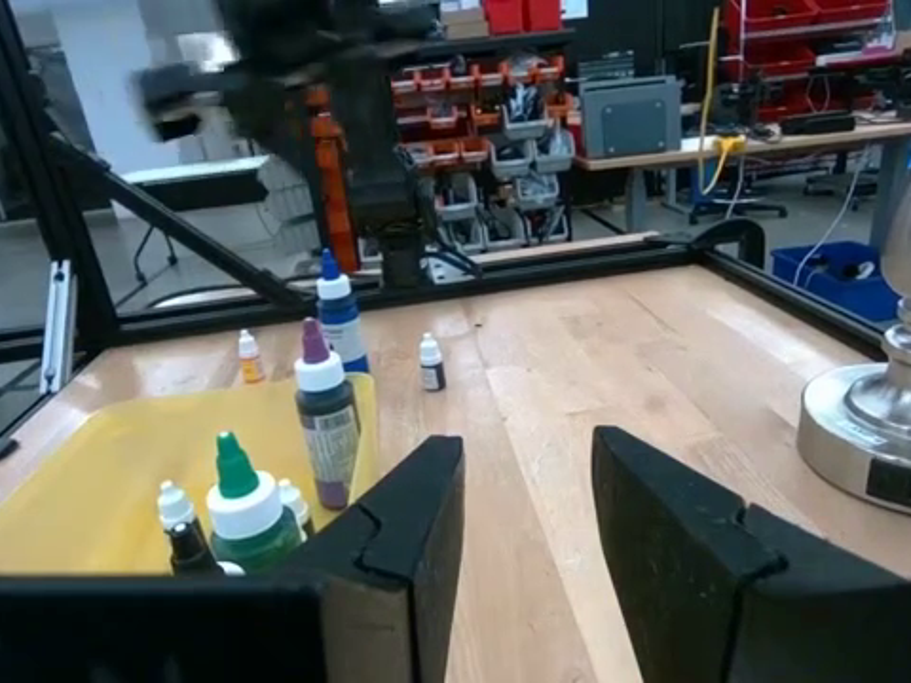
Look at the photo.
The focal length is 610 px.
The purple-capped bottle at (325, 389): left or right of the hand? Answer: left
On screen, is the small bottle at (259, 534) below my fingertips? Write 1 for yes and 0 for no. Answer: 1
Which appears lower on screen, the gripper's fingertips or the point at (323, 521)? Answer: the point at (323, 521)
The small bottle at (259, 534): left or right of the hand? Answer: left
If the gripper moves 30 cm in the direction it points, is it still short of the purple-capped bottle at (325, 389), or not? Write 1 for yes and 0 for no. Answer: 0
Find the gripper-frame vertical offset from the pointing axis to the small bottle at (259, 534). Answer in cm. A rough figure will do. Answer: down: 10
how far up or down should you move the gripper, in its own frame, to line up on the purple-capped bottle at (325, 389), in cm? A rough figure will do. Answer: down: 9
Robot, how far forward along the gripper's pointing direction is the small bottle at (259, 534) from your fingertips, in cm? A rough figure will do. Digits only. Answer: 10
